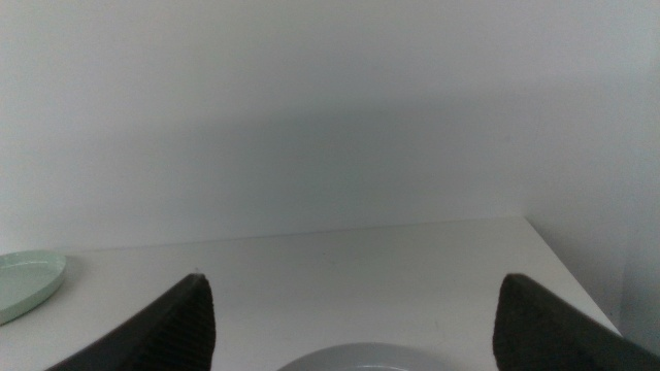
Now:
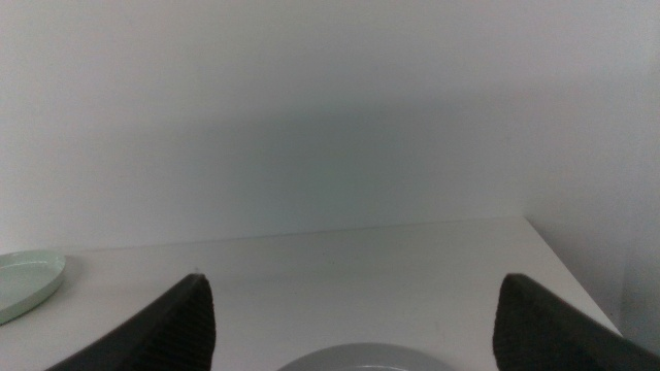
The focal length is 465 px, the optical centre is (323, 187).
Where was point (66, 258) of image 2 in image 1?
[67, 258]
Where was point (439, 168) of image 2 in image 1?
[439, 168]
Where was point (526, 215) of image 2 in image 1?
[526, 215]
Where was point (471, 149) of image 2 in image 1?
[471, 149]
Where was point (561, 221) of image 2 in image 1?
[561, 220]
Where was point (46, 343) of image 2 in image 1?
[47, 344]
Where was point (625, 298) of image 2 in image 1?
[625, 297]
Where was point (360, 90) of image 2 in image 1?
[360, 90]
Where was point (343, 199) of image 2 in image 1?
[343, 199]
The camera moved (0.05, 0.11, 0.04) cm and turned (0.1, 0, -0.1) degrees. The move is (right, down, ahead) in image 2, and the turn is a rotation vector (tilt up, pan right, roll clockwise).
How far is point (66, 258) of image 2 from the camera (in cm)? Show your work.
In image 1: (67, 258)
Lens distortion: small
With the camera's turn undone = (67, 258) rotated by (-0.1, 0, 0.1) degrees = (67, 258)
Disparity in x = 67 − 66 = 1 px, too small to triangulate
Estimated depth ≈ 68.2 cm
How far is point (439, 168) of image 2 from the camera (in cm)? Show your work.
In image 1: (439, 168)
Lens distortion: small
With the camera's turn undone = (439, 168) rotated by (-0.1, 0, 0.1) degrees = (439, 169)
Disparity in y = 169 − 168 = 1 px, too small to triangulate
Estimated depth ≈ 62.5 cm
